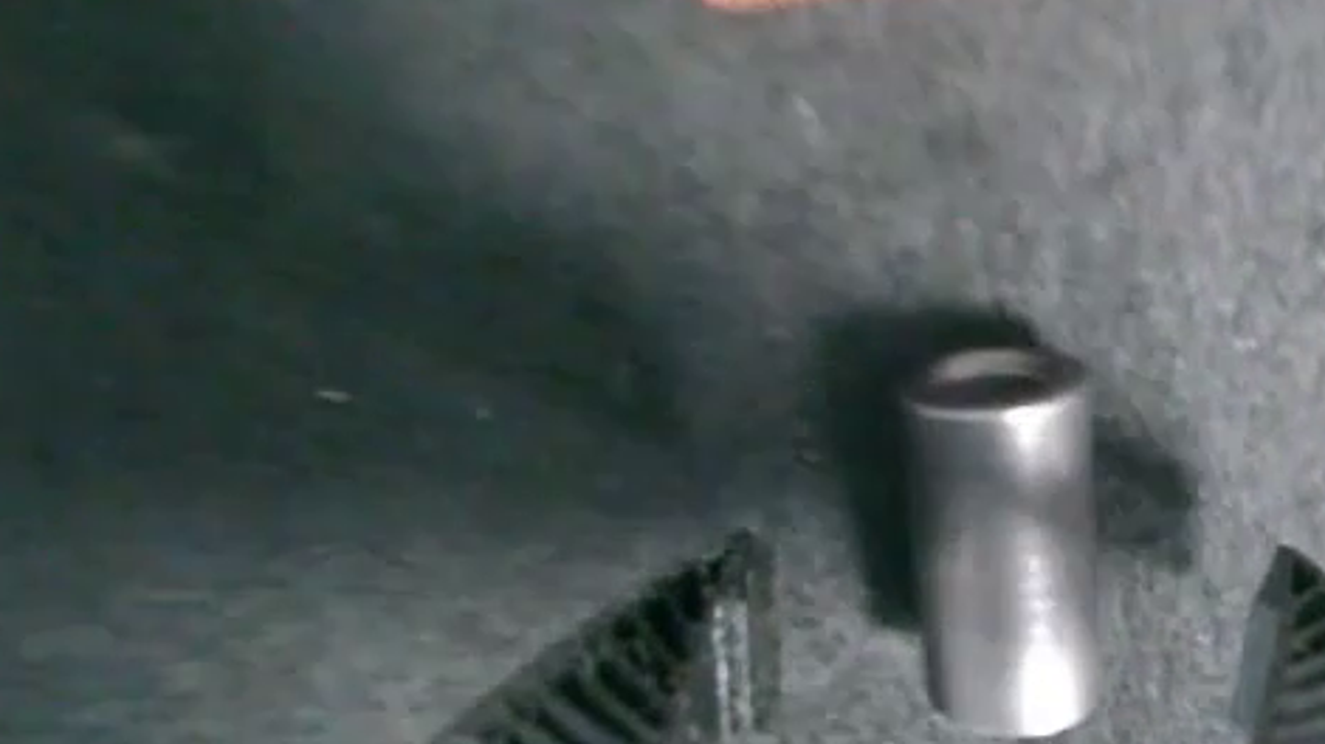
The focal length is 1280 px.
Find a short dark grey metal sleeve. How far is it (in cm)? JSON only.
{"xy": [1002, 534], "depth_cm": 12.4}
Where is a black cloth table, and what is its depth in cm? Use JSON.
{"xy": [274, 280], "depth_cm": 13.7}
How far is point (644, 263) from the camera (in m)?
0.133
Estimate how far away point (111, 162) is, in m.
0.134
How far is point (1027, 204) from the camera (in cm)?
12.8
